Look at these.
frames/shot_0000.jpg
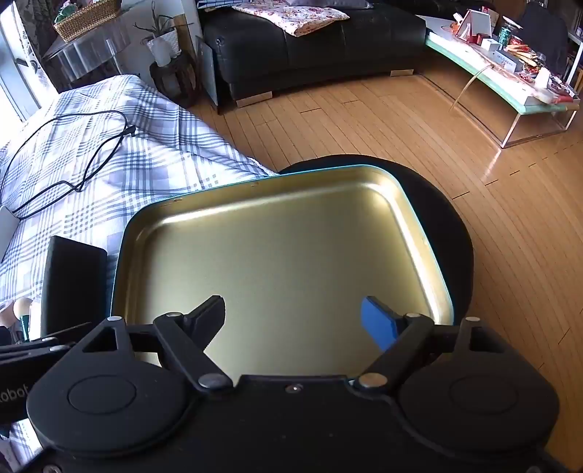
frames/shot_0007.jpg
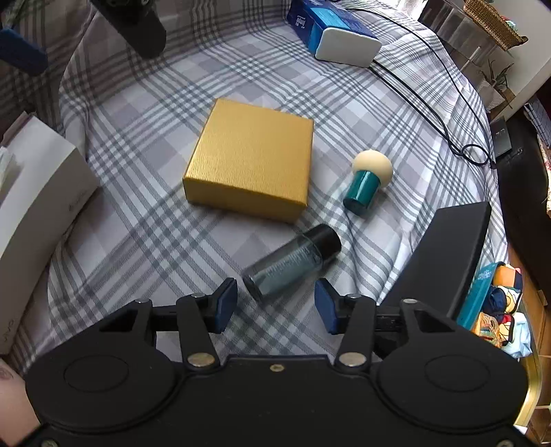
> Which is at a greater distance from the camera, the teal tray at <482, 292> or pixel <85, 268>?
the teal tray at <482, 292>
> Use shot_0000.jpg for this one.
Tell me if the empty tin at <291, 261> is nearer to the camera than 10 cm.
no
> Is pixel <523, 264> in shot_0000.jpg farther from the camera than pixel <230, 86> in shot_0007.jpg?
yes
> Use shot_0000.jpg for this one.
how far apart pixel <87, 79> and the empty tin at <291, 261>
101.7 cm
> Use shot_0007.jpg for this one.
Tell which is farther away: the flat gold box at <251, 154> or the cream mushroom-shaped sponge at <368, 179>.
the cream mushroom-shaped sponge
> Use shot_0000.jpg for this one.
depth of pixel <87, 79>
64.2 cm
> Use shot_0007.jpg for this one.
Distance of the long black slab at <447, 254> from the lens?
17.6 cm
